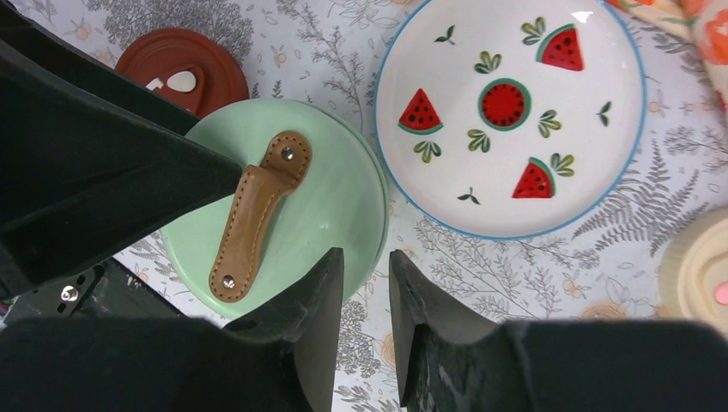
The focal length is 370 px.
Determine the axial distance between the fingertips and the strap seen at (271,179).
0.021 meters
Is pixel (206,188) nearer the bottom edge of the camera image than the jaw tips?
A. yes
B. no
B.
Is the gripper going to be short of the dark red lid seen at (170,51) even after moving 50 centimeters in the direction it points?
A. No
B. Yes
A.
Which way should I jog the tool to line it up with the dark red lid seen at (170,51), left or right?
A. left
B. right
A.
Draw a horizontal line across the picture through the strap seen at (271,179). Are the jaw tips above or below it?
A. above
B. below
B.
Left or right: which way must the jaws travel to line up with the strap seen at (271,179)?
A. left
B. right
A.
